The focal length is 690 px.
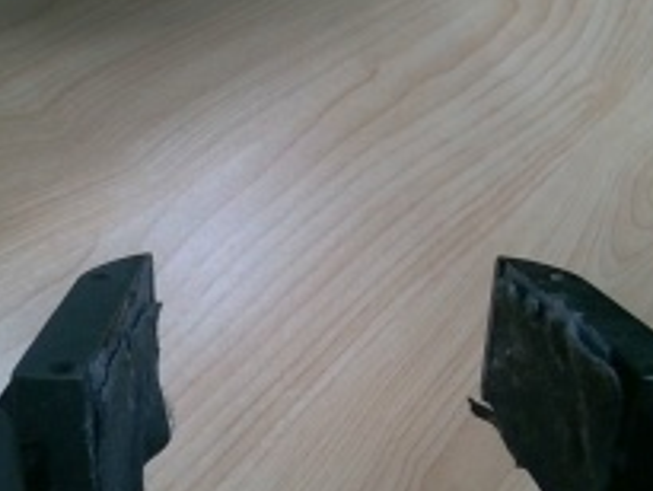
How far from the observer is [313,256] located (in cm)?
23.9

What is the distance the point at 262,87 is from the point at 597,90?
0.653ft

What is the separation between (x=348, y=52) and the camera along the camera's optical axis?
30.5cm

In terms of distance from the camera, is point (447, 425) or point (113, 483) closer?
point (113, 483)

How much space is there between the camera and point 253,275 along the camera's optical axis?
22.3 centimetres

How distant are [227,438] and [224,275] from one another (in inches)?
2.08

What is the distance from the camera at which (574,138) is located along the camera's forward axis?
13.75 inches

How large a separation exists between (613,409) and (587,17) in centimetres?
39.1

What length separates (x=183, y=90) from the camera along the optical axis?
25.1 cm

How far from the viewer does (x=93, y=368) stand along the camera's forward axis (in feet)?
0.237

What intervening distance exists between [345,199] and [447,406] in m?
0.083

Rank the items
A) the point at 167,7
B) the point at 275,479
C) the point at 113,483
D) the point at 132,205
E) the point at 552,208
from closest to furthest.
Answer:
the point at 113,483 → the point at 275,479 → the point at 132,205 → the point at 167,7 → the point at 552,208

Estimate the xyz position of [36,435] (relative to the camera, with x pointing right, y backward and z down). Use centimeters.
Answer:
(-3.1, -6.9, 2.0)

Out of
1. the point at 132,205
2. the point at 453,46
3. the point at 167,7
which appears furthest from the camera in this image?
the point at 453,46

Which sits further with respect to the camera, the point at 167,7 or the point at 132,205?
the point at 167,7

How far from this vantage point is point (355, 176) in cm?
26.8

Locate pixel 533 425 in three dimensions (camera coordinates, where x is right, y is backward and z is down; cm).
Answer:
(2.7, -9.4, 2.4)

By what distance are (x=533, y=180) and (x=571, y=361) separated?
0.244 m

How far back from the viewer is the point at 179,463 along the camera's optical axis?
0.181 metres

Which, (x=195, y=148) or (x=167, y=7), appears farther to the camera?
(x=167, y=7)

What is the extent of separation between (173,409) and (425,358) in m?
0.092

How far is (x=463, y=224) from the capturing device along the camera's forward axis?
282 mm

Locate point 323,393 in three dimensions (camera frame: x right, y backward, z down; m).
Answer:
(-0.001, -0.213, 0.046)
